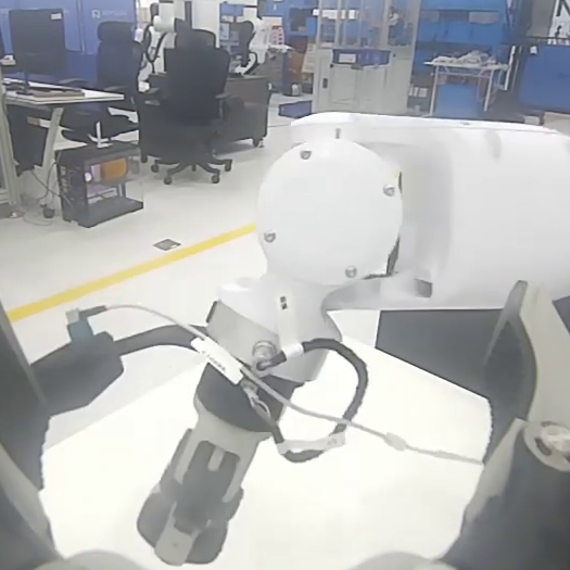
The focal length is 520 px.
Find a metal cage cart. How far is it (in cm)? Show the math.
Pixel: (367, 10)
Opposite edges: (317, 26), (414, 37)
Span in the image = sqrt((414 - 317)^2 + (37 - 26)^2) = 98 px
Real span: about 112.3 cm
Distance from the camera = focal length * real span / span in the image = 520 * 112.3 / 98 = 595.9 cm
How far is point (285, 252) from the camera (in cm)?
26.4
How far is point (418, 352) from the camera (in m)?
1.16
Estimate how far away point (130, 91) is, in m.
4.16
